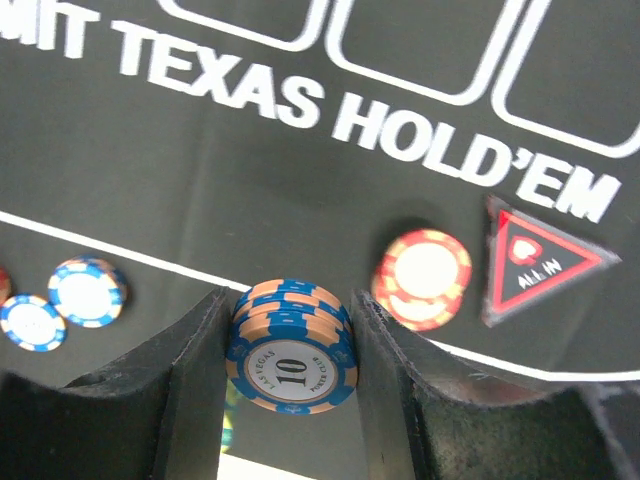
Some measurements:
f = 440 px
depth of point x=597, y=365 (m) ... 0.255
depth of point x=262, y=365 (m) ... 0.128
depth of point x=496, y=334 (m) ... 0.249
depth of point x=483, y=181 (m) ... 0.217
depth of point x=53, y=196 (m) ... 0.225
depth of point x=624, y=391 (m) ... 0.034
